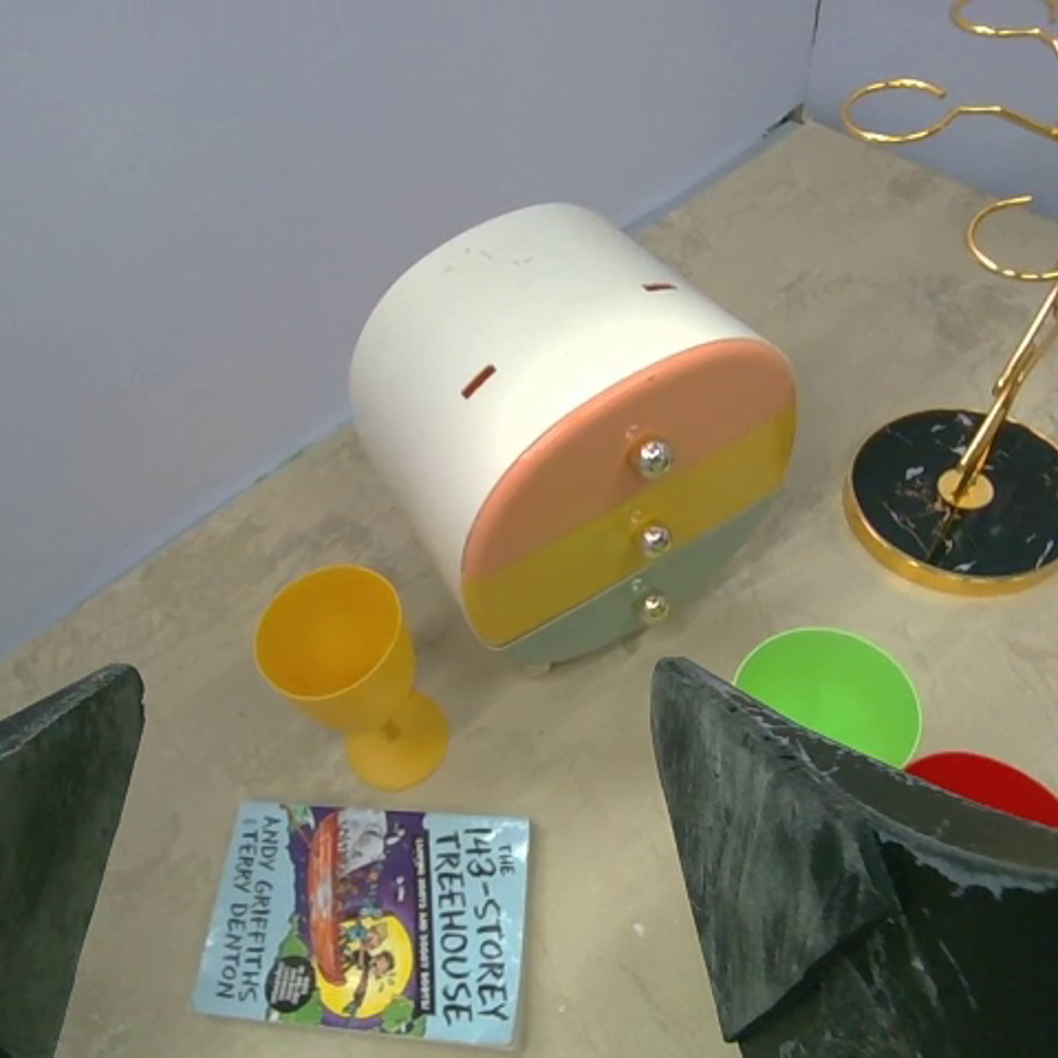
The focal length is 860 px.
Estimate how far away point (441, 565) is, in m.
0.495
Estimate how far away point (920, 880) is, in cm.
6.8
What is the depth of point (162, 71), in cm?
54.1
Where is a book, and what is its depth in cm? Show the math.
Pixel: (364, 920)
Edges: (217, 904), (524, 934)
Span in pixels = sqrt((524 - 217)^2 + (934 - 904)^2) = 308 px
Actual span: about 19.7 cm
Distance from the camera = focal length * actual span / span in pixels = 860 * 19.7 / 308 = 55.0 cm
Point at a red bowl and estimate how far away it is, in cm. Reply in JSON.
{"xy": [986, 781], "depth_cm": 37.1}
